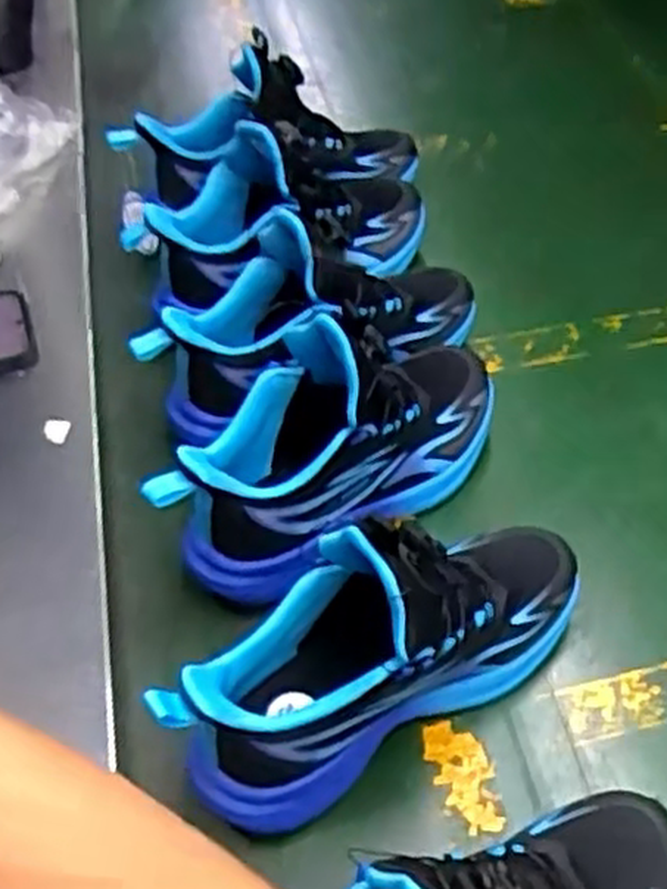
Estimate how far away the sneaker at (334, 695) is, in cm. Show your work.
Opposite edges: (188, 772), (558, 534)
True size across the view ≈ 23.4 cm
Apparent size = √((558 - 188)² + (772 - 534)²) = 440 px
Focal length ≈ 980 px
Distance = focal length × true size / apparent size = 980 × 23.4 / 440 = 52.1 cm
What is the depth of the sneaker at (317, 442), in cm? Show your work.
Opposite edges: (181, 553), (486, 368)
True size across the view ≈ 22.6 cm
Apparent size = √((486 - 181)² + (553 - 368)²) = 357 px
Distance = focal length × true size / apparent size = 980 × 22.6 / 357 = 62.0 cm
